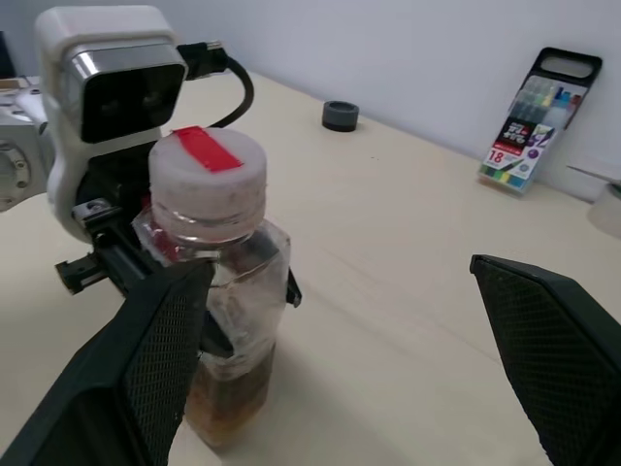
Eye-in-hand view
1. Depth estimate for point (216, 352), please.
Roughly 15 cm from the viewpoint.
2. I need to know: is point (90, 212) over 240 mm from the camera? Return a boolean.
false
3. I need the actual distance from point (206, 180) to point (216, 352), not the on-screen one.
The distance is about 7 cm.
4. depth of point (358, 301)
33 cm from the camera.
